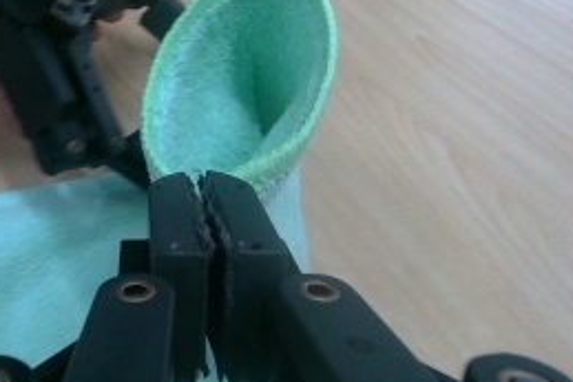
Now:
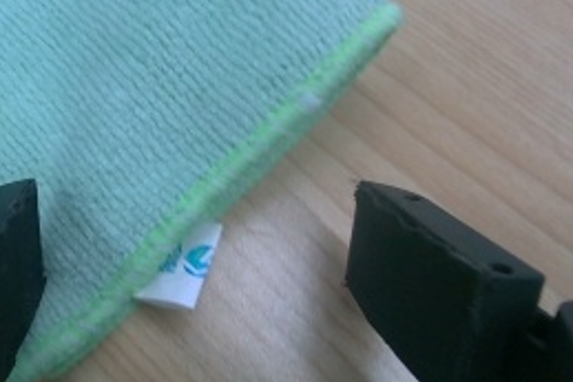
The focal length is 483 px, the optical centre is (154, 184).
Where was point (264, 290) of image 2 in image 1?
out of view
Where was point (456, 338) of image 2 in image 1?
on the gripper
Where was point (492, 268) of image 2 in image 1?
on the gripper
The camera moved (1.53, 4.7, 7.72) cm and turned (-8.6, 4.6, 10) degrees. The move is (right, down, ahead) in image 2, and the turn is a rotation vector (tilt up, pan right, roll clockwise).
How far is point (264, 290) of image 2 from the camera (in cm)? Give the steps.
Same point in image 1: out of view, so can't triangulate
Depth ~ 10.8 cm
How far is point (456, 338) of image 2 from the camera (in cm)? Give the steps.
Same point in image 1: it moves with the camera, so can't triangulate
Depth ~ 6.5 cm
